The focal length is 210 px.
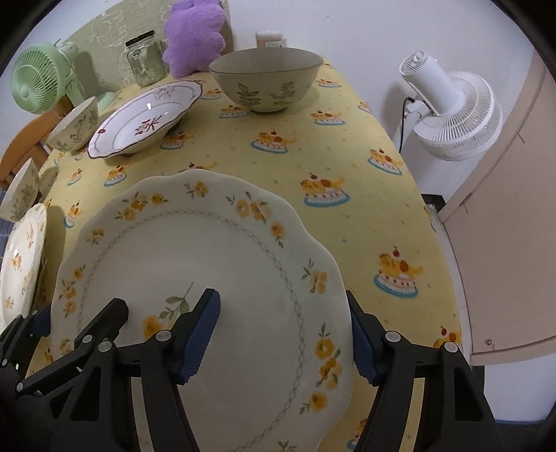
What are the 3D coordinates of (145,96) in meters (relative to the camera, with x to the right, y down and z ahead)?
(-0.210, -0.228, 0.240)

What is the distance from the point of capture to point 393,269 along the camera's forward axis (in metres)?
0.14

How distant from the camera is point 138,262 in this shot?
0.13m

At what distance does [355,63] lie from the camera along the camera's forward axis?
15.70 inches

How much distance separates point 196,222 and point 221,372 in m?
0.10

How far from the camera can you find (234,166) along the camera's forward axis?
7.24 inches

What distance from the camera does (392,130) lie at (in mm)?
599

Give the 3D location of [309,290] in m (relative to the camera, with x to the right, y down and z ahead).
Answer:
(0.017, 0.027, 0.107)

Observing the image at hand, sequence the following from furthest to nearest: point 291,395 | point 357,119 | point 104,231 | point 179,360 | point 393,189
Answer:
point 357,119 > point 393,189 > point 104,231 > point 291,395 > point 179,360

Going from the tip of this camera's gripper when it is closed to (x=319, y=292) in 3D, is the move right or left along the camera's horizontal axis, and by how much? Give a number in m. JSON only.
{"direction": "right", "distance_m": 0.020}

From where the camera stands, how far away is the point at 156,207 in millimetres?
137

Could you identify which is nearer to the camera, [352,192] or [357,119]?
[352,192]

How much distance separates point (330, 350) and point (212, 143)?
0.21 metres

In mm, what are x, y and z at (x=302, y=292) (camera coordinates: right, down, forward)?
(14, 29, 110)

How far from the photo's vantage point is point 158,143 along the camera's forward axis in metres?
0.21

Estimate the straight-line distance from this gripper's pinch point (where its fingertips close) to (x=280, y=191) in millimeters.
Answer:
83

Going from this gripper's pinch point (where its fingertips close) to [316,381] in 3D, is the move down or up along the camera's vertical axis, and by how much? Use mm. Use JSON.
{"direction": "down", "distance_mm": 34}

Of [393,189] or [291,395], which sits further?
[393,189]

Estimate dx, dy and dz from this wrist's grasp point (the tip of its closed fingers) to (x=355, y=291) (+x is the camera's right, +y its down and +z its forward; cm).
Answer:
(5.1, -0.2, 0.2)

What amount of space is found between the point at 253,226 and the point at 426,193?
1184 millimetres

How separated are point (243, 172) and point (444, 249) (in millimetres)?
1191

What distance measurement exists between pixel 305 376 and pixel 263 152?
18.3 cm

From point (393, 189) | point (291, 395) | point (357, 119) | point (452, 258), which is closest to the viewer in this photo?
point (291, 395)

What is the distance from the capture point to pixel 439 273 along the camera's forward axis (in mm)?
133

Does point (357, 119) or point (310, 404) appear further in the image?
point (357, 119)

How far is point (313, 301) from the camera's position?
0.10 meters

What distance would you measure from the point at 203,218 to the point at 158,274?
0.05m
